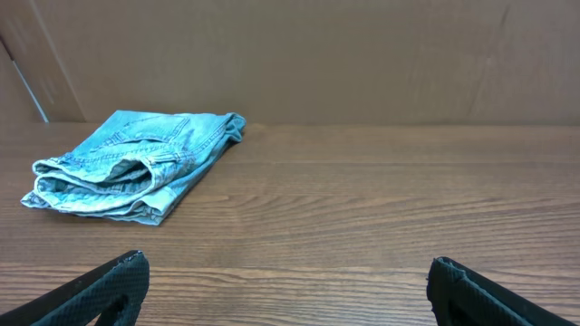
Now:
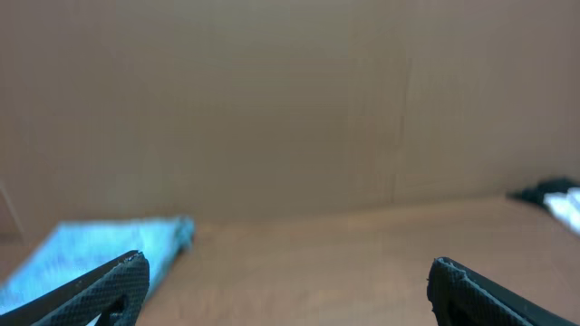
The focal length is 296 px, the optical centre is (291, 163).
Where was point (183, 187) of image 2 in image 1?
[234, 80]
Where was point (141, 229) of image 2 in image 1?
[192, 118]
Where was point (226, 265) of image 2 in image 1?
[276, 161]
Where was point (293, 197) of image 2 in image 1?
[352, 102]
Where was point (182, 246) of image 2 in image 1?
[232, 137]
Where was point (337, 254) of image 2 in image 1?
[398, 161]
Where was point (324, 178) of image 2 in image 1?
[391, 82]
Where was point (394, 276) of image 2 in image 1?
[465, 189]
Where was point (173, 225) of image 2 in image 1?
[223, 117]
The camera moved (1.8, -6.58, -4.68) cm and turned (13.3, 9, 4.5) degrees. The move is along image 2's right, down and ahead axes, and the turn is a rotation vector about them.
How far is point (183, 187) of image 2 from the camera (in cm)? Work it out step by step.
Match in image 1: (234, 80)
Lens distortion: small
Without the rotation = (234, 80) rotated by (-13.3, -9, -4.5) degrees = (183, 155)
Disparity in y = 155 - 187 = -32 px
Pixels from centre = 155 - 163 = -8 px
Depth = (focal length · move down - pixels from centre · move ahead) / disparity = (296 · (-6.58) - (-8) · (-4.68)) / (-32) = (-1947.68 - 37.44) / (-32) = -1985.12 / (-32) = 62.0 cm
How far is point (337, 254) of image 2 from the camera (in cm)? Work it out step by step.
Match in image 1: (398, 161)
Lens distortion: small
Without the rotation = (398, 161) rotated by (-13.3, -9, -4.5) degrees = (352, 223)
Disparity in y = 223 - 254 = -31 px
Pixels from centre = 223 - 163 = 60 px
Depth = (focal length · move down - pixels from centre · move ahead) / disparity = (296 · (-6.58) - 60 · (-4.68)) / (-31) = (-1947.68 - (-280.8)) / (-31) = -1666.88 / (-31) = 53.8 cm
